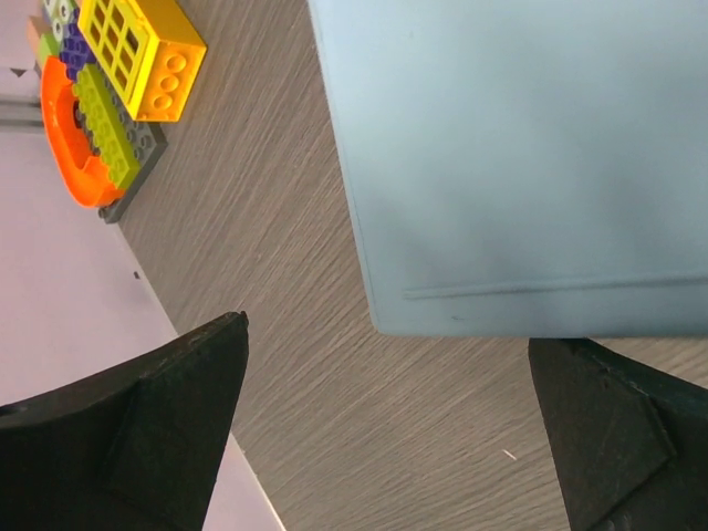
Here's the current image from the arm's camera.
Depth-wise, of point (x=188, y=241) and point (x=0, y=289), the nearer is point (x=188, y=241).
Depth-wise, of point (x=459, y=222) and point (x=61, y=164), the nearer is point (x=459, y=222).
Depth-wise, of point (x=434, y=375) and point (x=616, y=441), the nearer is point (x=616, y=441).
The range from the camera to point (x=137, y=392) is 4 inches.
